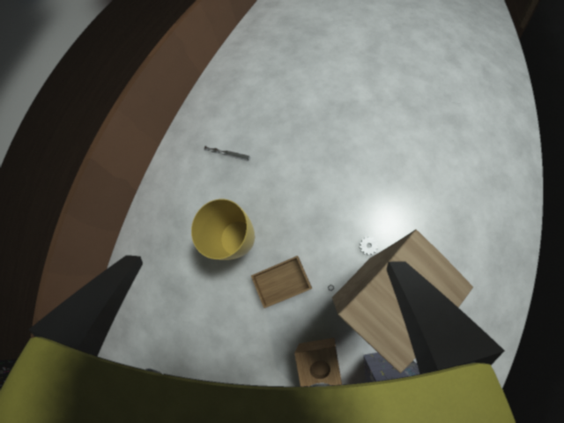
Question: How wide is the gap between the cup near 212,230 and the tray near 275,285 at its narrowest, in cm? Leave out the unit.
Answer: 3

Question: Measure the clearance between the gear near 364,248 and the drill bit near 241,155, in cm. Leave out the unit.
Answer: 25

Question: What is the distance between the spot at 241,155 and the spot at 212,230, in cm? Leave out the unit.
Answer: 16

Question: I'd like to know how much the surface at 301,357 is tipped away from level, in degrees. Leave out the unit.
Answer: 1

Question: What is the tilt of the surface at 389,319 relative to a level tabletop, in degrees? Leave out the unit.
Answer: 0

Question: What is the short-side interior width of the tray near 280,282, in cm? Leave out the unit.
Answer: 5

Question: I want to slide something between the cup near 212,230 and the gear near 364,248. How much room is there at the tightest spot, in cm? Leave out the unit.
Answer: 17

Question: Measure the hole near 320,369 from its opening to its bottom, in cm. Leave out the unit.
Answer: 2

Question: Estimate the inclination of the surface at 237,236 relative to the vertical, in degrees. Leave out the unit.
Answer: 90

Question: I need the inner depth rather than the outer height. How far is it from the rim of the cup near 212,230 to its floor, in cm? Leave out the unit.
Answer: 9

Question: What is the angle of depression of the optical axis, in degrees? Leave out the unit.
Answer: 72

